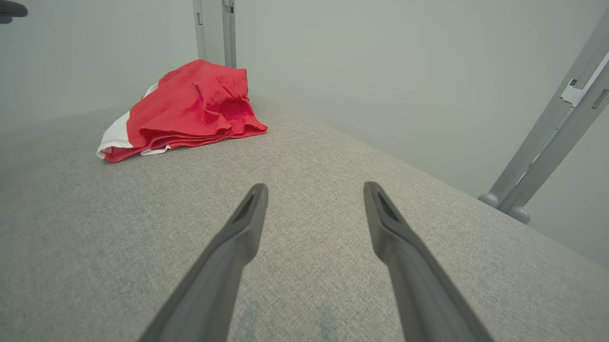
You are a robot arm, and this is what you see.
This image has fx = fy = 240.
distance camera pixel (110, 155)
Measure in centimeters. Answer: About 25.7 centimeters
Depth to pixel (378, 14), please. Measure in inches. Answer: About 21.8 inches
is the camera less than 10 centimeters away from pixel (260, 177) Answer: No
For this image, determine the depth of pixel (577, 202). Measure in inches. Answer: About 17.2 inches
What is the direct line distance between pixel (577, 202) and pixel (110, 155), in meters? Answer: About 0.761 meters
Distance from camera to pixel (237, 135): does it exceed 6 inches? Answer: Yes
